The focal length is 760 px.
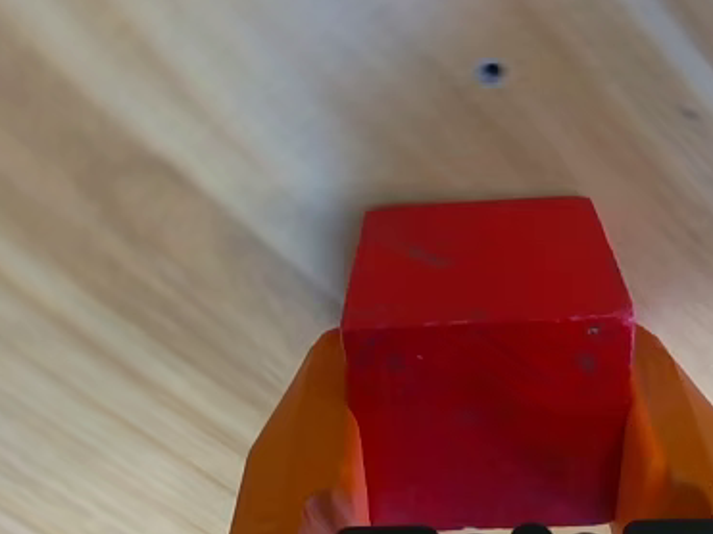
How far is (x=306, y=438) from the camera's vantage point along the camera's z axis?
10.7cm

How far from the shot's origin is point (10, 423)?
18.0cm

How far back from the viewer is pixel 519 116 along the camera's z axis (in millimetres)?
127

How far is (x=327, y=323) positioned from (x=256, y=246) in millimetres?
21

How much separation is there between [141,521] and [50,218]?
8.4cm

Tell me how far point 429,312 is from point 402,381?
1.1cm

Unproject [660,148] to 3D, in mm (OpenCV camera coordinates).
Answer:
(52, -20, 126)

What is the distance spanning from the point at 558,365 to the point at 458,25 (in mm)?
57

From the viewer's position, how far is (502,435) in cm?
11.0

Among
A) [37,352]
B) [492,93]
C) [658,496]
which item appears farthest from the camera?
[37,352]

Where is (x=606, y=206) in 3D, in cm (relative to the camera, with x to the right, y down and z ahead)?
(4.5, -1.1, 13.2)

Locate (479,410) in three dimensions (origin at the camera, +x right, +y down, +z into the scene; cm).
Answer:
(1.8, 2.1, 10.9)

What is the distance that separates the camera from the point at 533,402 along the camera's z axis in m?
0.107

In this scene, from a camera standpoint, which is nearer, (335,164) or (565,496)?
(565,496)

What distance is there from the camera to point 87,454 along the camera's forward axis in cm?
18.2

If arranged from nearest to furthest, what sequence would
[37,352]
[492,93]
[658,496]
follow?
1. [658,496]
2. [492,93]
3. [37,352]

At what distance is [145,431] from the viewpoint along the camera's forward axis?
176 mm

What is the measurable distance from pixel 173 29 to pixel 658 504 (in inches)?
4.13

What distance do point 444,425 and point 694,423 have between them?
0.036 m

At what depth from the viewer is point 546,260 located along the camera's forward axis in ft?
0.371

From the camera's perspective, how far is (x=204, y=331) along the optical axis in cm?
15.9

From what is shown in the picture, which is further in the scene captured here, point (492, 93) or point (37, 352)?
point (37, 352)

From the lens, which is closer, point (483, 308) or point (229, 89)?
point (483, 308)
